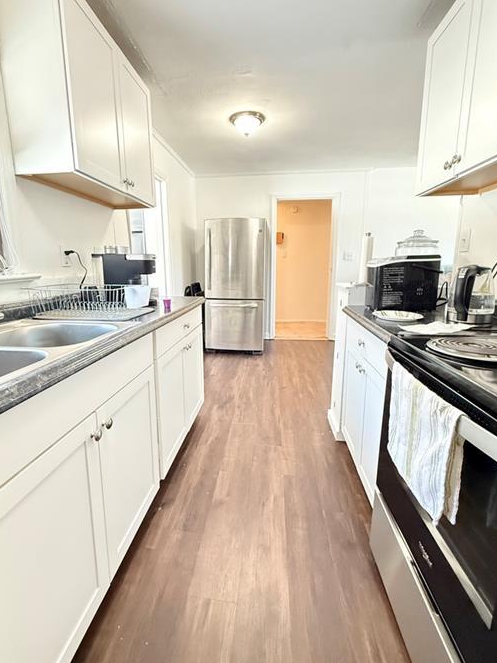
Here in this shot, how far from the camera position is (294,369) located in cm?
343

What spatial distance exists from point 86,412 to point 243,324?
3088 mm

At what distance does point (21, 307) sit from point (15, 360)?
1.80ft

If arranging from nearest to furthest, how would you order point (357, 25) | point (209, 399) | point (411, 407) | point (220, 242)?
point (411, 407), point (357, 25), point (209, 399), point (220, 242)

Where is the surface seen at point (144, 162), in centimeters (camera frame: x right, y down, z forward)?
(-69, -112, 193)

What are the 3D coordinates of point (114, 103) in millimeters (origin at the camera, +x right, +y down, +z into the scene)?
(-710, -1206, 1527)

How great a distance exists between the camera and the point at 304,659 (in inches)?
38.0

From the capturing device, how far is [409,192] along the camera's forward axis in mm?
4196

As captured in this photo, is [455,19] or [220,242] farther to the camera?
[220,242]

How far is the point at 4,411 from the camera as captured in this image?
570 millimetres

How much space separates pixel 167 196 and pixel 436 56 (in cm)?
254

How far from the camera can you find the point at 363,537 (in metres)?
1.38

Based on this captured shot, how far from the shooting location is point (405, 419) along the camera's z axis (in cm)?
91

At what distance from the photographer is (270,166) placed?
4001mm

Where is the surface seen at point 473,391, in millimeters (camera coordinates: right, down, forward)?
(473, 124, 670)

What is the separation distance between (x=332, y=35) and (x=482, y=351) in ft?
6.18

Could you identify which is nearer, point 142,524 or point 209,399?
point 142,524

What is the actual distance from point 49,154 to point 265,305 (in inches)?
142

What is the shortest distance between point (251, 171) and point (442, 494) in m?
4.37

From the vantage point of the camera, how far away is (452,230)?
13.8ft

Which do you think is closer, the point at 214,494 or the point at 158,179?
the point at 214,494

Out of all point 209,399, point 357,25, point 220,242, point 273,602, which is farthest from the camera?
point 220,242

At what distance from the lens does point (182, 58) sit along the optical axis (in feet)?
5.91
